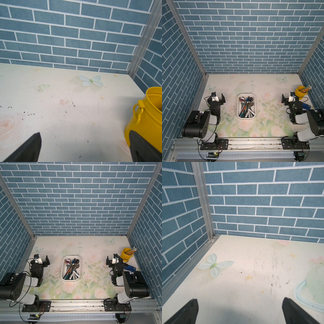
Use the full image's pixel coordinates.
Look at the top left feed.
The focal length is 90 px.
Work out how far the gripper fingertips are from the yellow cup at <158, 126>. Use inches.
5.2 in
